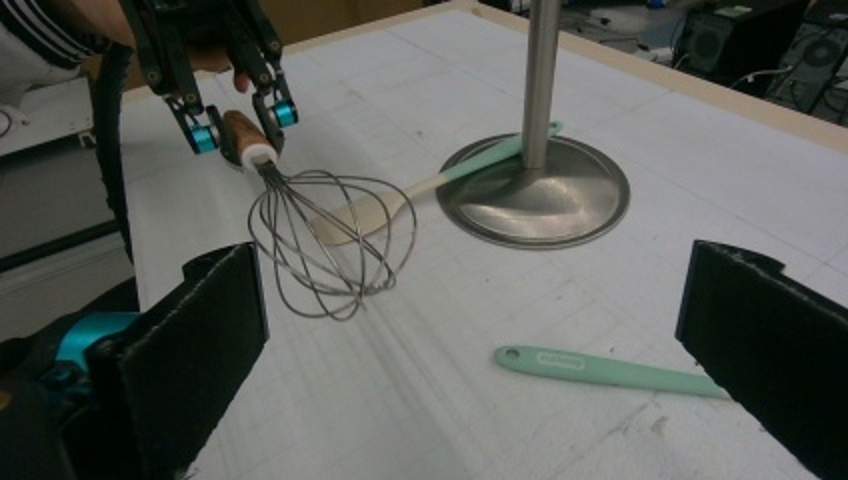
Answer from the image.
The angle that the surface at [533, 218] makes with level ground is 6 degrees.
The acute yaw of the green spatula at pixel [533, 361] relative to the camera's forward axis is 72 degrees.
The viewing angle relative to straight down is 46 degrees.
